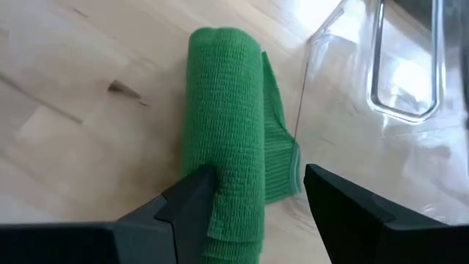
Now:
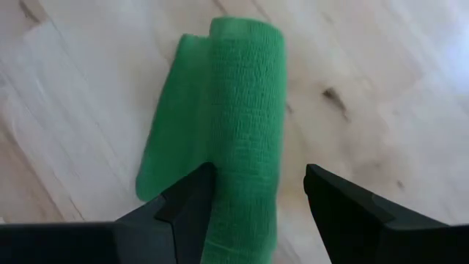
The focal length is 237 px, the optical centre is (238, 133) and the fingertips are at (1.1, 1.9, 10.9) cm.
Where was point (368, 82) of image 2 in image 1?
[152, 64]
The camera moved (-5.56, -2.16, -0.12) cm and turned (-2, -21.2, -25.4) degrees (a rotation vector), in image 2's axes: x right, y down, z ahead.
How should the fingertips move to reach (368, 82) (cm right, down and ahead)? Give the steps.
In image 1: (152, 64)
Lens distortion: small
Corrected for the turn = (152, 64) rotated by (2, 21.2, 25.4) degrees = (278, 47)
Disparity in x = 278 - 368 = -90 px
Pixels from centre = 278 - 238 = 40 px
Depth = (focal length * move right - pixels from centre * move ahead) / disparity = (237 * (-5.56) - 40 * (-0.12)) / (-90) = (-1317.72 - (-4.8)) / (-90) = -1312.92 / (-90) = 14.6 cm
Right of the camera = (x - centre x) * depth / focal length = (368 - 238) * 14.6 / 237 = 8.0 cm
Down from the camera = (y - centre y) * depth / focal length = (82 - 133) * 14.6 / 237 = -3.1 cm
From the fingertips = (right, down, depth) - fingertips = (8.0, -3.1, 14.6) - (1.1, 1.9, 10.9) = (6.9, -5.0, 3.7) cm
Is that point where the fingertips would close? no
